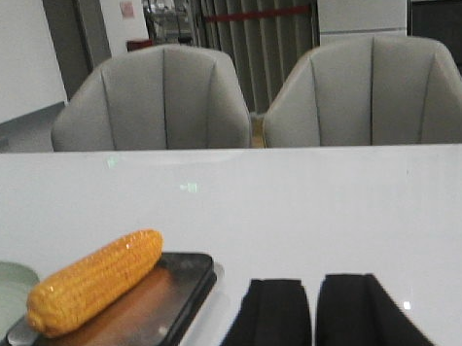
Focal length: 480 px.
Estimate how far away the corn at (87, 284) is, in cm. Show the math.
Actual size ~ 13.2 cm
Opposite edges: (29, 324), (161, 236)
Size in pixels = sqrt((161 - 29)**2 + (324 - 236)**2) = 159 px
Distance = focal length * actual size / size in pixels = 480 * 13.2 / 159 = 39.8 cm
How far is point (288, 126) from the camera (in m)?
1.139
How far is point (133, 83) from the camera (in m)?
1.246
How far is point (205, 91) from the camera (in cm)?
120.4
